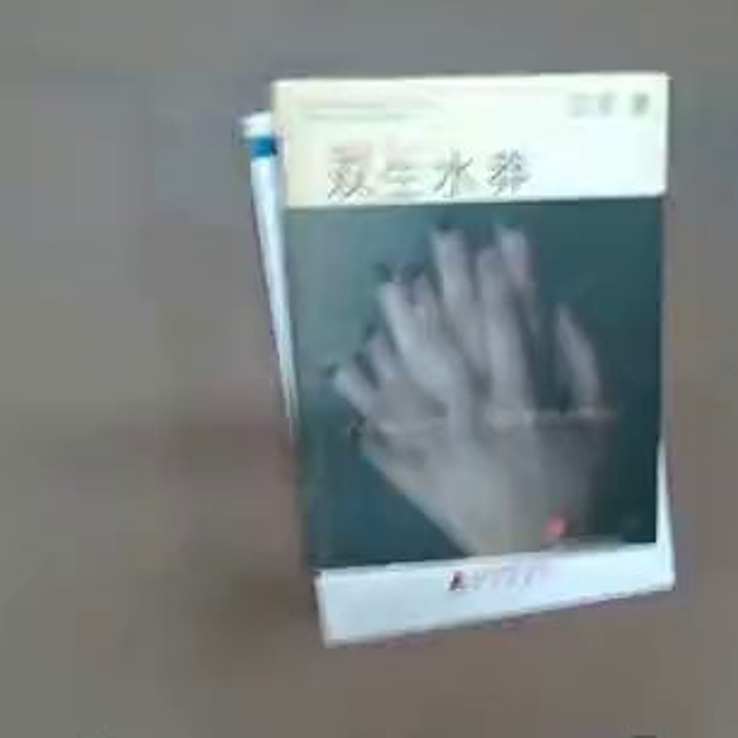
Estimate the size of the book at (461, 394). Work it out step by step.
True size ≈ 24.2 cm
Edge pixels: (455, 77), (466, 622)
Size in the image = sqrt((466 - 455)^2 + (622 - 77)^2) = 545 px
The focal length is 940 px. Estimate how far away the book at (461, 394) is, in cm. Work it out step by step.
Distance = focal length * true size / size in the image = 940 * 24.2 / 545 = 41.7 cm
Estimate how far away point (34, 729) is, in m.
0.473
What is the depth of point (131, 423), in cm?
44.9
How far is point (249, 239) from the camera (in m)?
0.439
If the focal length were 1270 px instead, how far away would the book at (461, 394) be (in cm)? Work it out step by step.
Distance = focal length * true size / size in the image = 1270 * 24.2 / 545 = 56.4 cm
